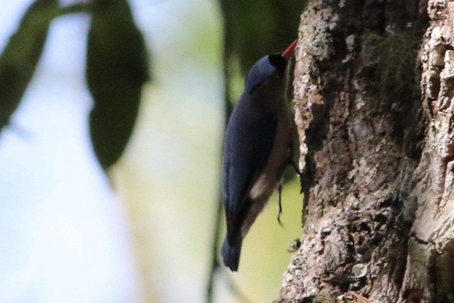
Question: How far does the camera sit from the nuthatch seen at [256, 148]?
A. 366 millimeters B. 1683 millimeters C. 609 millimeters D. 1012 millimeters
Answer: A. 366 millimeters

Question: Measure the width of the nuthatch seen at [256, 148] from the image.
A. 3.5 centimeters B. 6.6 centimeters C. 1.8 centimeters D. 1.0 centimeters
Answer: A. 3.5 centimeters

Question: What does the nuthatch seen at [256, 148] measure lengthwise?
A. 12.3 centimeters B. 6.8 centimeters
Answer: A. 12.3 centimeters

